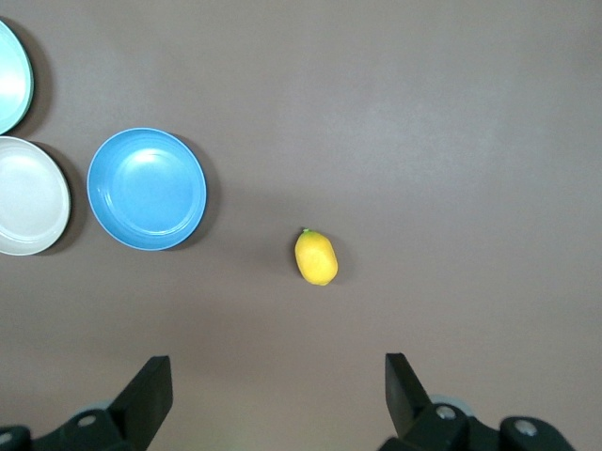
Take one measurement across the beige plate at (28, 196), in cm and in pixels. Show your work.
True span ≈ 18.5 cm
Edges: (35, 145), (35, 254)
Span in pixels = 254 − 145 = 109 px
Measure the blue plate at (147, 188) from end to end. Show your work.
True span ≈ 19.8 cm
Edges: (146, 128), (146, 250)
Span in pixels = 250 − 128 = 122 px
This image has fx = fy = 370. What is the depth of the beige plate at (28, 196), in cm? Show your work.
Distance from the camera = focal length × true span ÷ span in pixels = 370 × 18.5 ÷ 109 = 62.8 cm
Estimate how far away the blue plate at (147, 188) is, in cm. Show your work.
Distance from the camera = focal length × true span ÷ span in pixels = 370 × 19.8 ÷ 122 = 60.0 cm
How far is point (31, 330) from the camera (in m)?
0.669
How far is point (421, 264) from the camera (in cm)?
59.6
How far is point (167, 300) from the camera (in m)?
0.639
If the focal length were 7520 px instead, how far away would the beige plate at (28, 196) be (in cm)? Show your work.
Distance from the camera = focal length × true span ÷ span in pixels = 7520 × 18.5 ÷ 109 = 1276.3 cm
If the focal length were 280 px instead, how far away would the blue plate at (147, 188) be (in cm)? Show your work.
Distance from the camera = focal length × true span ÷ span in pixels = 280 × 19.8 ÷ 122 = 45.4 cm
